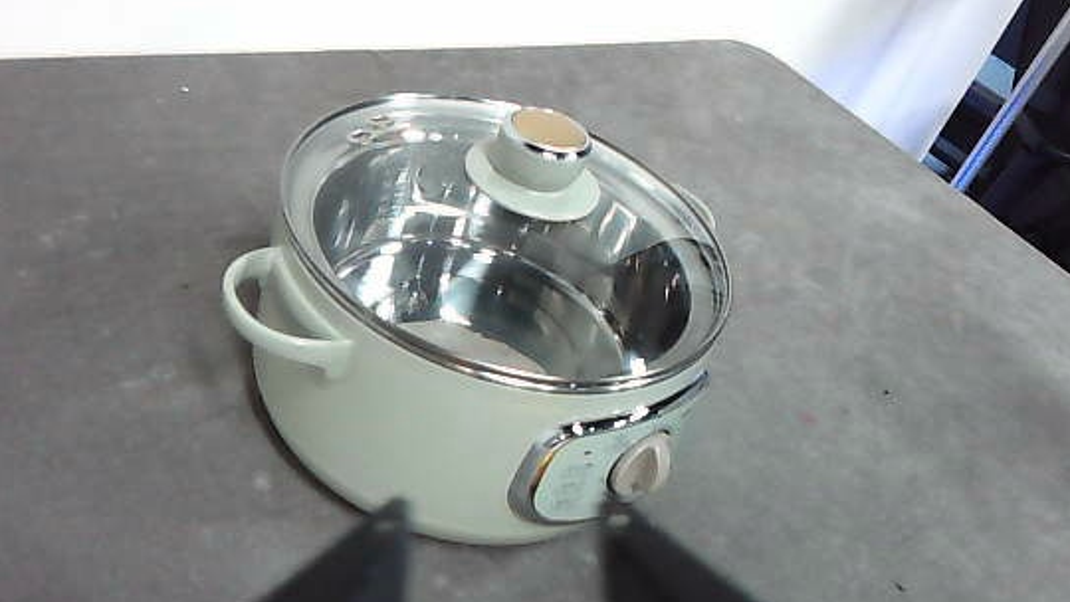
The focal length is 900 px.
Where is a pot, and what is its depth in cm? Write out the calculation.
Location: (452, 422)
Endpoints: (277, 232), (687, 407)
Size in pixels = √((687 - 277)² + (407 - 232)²) = 446 px
Physical size ≈ 21.0 cm
Depth = focal length · physical size / size in pixels = 900 · 21.0 / 446 = 42.4 cm
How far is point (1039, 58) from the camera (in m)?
1.212
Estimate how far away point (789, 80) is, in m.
1.097
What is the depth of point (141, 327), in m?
0.532
